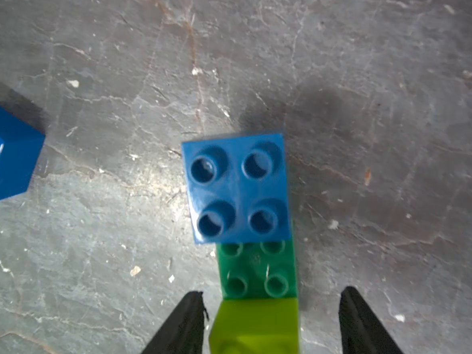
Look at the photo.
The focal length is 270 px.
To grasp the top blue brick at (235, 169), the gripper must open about 1.2 in.
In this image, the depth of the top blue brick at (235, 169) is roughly 3.2 in.
